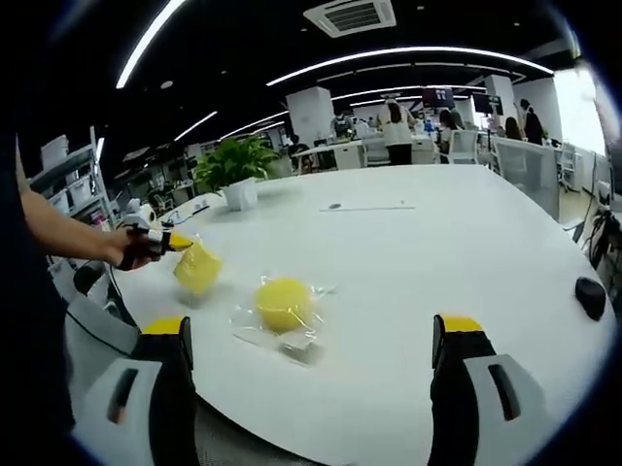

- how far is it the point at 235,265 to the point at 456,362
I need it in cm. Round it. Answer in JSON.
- {"result_cm": 46}
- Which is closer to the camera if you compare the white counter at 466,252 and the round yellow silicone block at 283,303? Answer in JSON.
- {"result": "round yellow silicone block"}
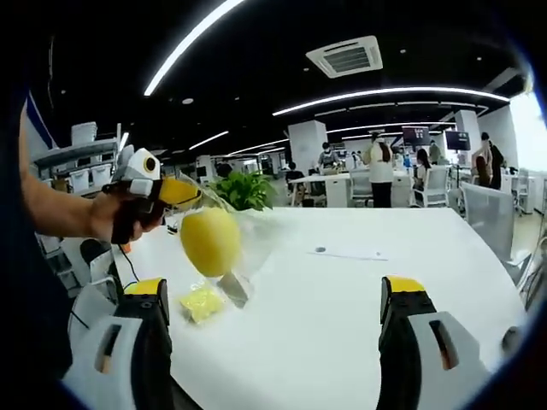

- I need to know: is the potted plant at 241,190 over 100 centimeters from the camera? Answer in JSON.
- {"result": false}
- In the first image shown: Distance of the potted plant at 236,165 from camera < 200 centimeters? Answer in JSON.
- {"result": true}
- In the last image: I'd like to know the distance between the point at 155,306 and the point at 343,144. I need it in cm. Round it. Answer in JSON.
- {"result_cm": 652}
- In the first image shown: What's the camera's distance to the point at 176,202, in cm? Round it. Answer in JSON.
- {"result_cm": 496}
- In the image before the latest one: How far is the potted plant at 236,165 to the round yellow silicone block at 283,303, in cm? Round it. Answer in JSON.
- {"result_cm": 68}
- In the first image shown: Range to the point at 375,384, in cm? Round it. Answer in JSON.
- {"result_cm": 16}
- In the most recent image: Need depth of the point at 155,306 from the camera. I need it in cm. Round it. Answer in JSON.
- {"result_cm": 7}
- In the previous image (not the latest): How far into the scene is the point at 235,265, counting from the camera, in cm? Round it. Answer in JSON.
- {"result_cm": 45}
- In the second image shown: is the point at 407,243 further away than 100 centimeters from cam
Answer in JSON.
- {"result": false}
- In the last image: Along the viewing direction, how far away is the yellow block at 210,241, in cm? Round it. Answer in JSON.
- {"result_cm": 16}
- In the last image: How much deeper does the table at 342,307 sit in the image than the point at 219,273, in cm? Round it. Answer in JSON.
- {"result_cm": 16}
